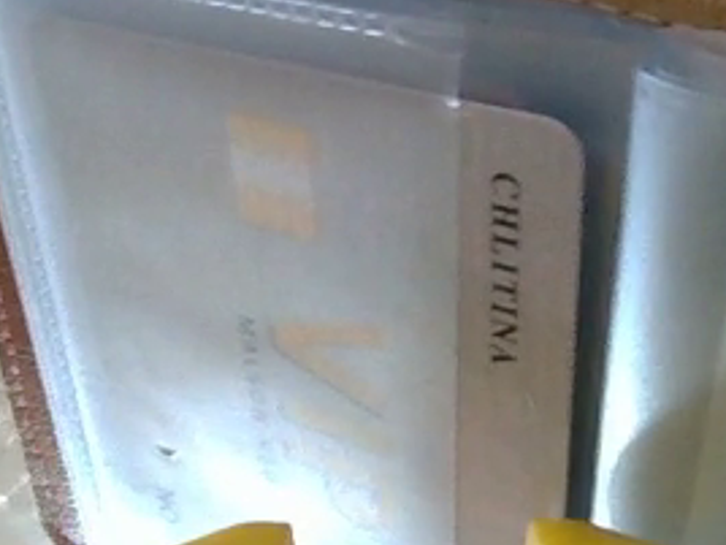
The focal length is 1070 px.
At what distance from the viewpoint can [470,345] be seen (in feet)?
0.299

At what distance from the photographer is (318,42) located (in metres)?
0.084

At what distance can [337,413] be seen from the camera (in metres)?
0.105

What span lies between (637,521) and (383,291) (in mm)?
29

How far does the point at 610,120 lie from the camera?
2.95 inches

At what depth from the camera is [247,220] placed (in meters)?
0.098

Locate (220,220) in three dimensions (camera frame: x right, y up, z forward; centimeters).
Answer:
(-1.3, 0.5, 10.0)

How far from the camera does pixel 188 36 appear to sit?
0.299 ft

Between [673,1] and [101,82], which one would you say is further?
[101,82]

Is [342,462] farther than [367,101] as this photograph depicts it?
Yes

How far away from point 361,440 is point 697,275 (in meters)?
0.041

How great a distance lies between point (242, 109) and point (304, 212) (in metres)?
0.010

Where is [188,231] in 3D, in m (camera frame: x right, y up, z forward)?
(-0.017, 0.004, 0.103)

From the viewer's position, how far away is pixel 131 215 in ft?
0.352

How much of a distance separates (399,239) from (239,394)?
0.104ft

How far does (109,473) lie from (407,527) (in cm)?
4.5

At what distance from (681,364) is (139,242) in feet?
0.182

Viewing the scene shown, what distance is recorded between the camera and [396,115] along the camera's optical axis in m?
0.083

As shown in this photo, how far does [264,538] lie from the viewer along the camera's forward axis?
3.45 inches

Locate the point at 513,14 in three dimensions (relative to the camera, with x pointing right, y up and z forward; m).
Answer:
(0.011, 0.019, 0.077)
